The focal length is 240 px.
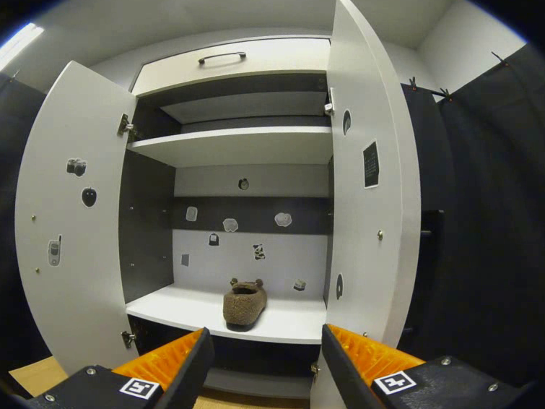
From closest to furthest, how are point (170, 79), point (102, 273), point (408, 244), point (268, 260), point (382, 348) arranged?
point (382, 348) → point (408, 244) → point (102, 273) → point (170, 79) → point (268, 260)

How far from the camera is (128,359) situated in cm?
40.4

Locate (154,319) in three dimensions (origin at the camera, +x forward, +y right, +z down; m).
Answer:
(0.456, -0.297, 0.326)

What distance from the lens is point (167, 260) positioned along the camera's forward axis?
2.379 feet

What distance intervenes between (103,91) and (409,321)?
135.1 centimetres

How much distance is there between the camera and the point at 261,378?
1.459ft

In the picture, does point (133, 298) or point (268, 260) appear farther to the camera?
point (268, 260)

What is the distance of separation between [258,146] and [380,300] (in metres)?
0.52

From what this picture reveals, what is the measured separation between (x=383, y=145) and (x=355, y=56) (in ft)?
0.48

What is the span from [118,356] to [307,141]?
81.4 centimetres

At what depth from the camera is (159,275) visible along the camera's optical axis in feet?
2.20

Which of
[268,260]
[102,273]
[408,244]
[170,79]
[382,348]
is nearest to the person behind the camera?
[382,348]

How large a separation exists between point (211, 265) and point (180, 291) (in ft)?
0.51

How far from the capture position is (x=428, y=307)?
2.256 feet

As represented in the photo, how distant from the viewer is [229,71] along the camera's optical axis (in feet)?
1.63

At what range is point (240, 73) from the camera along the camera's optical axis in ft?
1.61

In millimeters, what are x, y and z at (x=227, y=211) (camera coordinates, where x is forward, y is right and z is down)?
(776, -156, 26)

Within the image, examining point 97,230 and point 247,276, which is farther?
point 247,276

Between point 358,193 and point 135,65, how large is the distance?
87.95 inches

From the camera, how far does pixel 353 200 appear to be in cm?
27.1

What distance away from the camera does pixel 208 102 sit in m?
0.65

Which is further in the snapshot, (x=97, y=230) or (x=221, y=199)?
(x=221, y=199)

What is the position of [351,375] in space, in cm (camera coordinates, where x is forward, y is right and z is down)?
(7.7, 4.0, 9.3)
